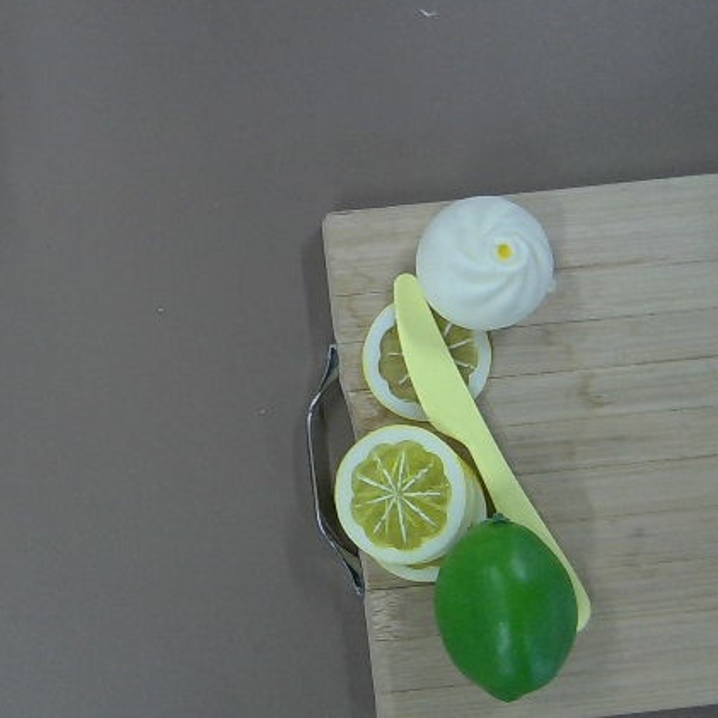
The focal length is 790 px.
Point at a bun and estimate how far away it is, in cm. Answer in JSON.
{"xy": [486, 261], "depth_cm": 33.4}
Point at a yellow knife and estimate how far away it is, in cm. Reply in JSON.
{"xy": [454, 413], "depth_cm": 35.5}
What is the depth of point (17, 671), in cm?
36.5
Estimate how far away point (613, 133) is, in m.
0.393
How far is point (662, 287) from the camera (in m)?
0.371
